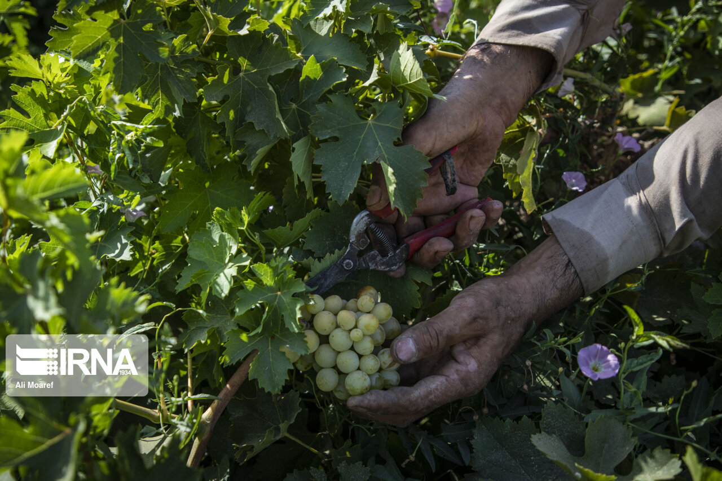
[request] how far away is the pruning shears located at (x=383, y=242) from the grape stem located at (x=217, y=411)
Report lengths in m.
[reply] 0.220
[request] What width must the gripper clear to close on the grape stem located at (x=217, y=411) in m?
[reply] 0.013
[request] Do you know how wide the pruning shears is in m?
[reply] 0.061
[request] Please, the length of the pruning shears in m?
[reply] 0.195
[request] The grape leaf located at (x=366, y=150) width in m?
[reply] 0.117
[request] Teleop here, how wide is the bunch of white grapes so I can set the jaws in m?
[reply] 0.103
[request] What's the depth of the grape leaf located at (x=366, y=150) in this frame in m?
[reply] 0.637
